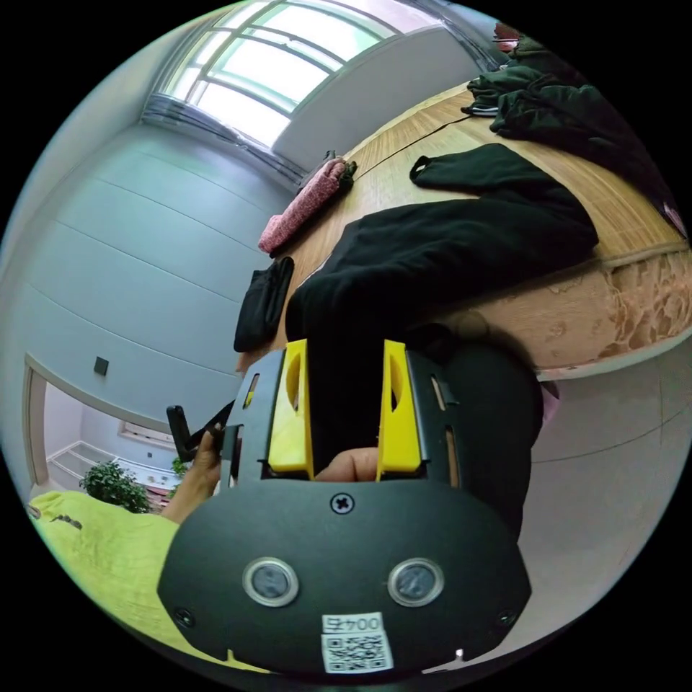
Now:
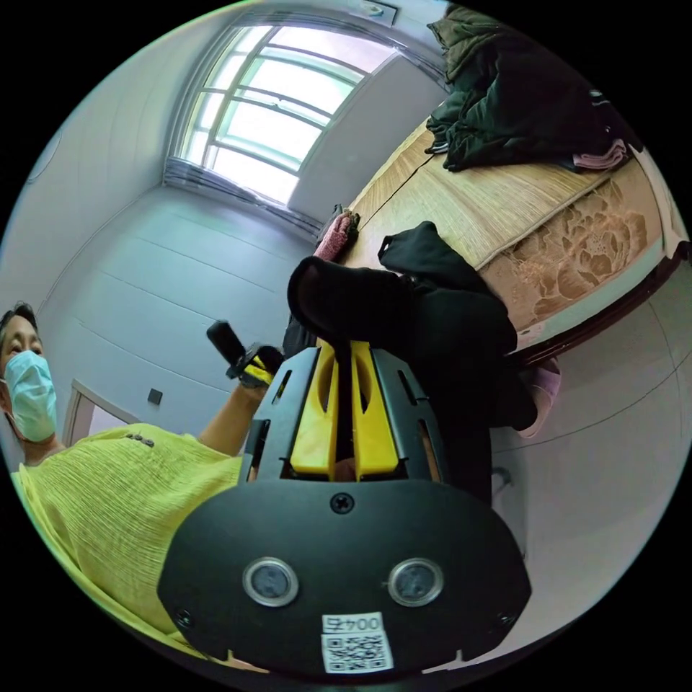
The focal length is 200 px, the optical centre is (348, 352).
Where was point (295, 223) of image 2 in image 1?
[277, 169]
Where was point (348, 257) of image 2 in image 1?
[337, 208]
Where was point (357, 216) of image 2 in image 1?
[353, 164]
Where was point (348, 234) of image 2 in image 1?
[341, 181]
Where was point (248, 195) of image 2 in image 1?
[229, 134]
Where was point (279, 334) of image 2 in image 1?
[243, 293]
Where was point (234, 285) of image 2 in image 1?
[197, 232]
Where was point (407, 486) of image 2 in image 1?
on the gripper
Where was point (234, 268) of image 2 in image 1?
[200, 213]
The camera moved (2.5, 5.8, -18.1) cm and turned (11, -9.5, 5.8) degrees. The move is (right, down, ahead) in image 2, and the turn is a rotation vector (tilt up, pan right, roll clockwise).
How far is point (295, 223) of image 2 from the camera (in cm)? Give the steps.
Same point in image 1: (277, 169)
Lens distortion: too large to triangulate
Depth: about 236.3 cm
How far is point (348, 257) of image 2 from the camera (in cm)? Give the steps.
Same point in image 1: (337, 208)
Lens distortion: too large to triangulate
Depth: about 94.9 cm
